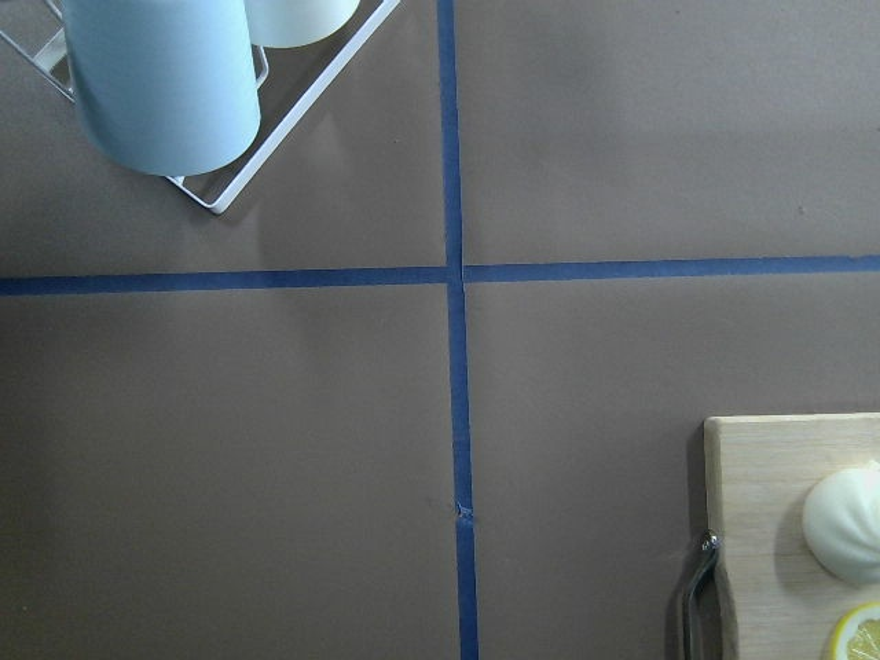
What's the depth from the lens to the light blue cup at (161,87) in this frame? 24.7 cm
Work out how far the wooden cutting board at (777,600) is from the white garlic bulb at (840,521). 5.8 cm
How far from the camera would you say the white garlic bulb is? 32.3 cm
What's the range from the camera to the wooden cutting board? 34.6 cm
